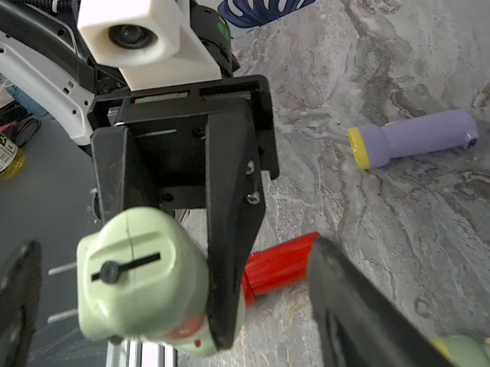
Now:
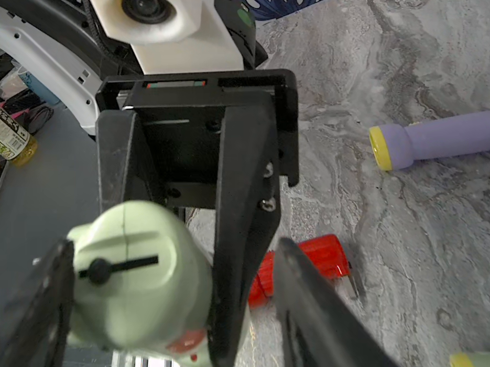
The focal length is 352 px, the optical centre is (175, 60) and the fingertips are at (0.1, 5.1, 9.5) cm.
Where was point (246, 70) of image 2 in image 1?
[224, 79]
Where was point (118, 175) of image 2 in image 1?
[116, 187]
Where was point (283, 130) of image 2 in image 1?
[260, 130]
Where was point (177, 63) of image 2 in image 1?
[161, 78]
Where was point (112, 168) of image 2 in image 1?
[110, 181]
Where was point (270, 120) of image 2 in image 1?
[248, 122]
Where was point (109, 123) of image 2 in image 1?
[103, 139]
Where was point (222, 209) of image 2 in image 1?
[212, 206]
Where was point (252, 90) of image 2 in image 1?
[231, 96]
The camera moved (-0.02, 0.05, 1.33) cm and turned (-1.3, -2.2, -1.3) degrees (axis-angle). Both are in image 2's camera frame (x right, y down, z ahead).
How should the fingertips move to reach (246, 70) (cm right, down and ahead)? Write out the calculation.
In image 1: (224, 79)
Lens distortion: small
Corrected for the turn = (224, 79) rotated by (1.3, 2.2, 1.3) degrees = (237, 72)
Shift in x = 237 − 246 = -9 px, too small to triangulate
Depth ≈ 16.8 cm
Right of the camera = (x − centre x) × depth ÷ focal length = (246 − 175) × 16.8 ÷ 352 = 3.4 cm
Down from the camera = (y − centre y) × depth ÷ focal length = (70 − 60) × 16.8 ÷ 352 = 0.5 cm
Offset = (right, down, depth) − fingertips = (3.4, 0.5, 16.8) − (0.1, 5.1, 9.5) = (3.3, -4.6, 7.3) cm
Between the fingers? no
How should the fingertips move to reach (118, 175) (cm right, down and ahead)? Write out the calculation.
In image 1: (116, 187)
Lens distortion: small
Corrected for the turn = (116, 187) rotated by (1.3, 2.2, 1.3) degrees = (127, 176)
Shift in x = 127 − 118 = 9 px, too small to triangulate
Depth ≈ 14.3 cm
Right of the camera ≈ -2.3 cm
Down from the camera ≈ 4.4 cm
Offset = (right, down, depth) − fingertips = (-2.3, 4.4, 14.3) − (0.1, 5.1, 9.5) = (-2.4, -0.7, 4.8) cm
Between the fingers? no
